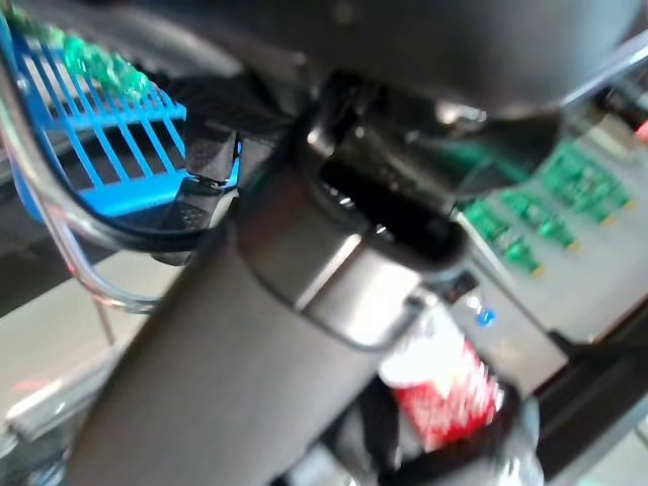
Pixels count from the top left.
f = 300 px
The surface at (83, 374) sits 43 centimetres from the camera.
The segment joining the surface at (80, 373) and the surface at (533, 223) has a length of 94 centimetres.
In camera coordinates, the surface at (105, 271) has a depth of 73 centimetres.
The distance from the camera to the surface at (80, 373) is 43 centimetres.
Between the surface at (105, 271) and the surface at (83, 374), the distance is 37 centimetres.
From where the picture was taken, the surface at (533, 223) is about 74 centimetres away.
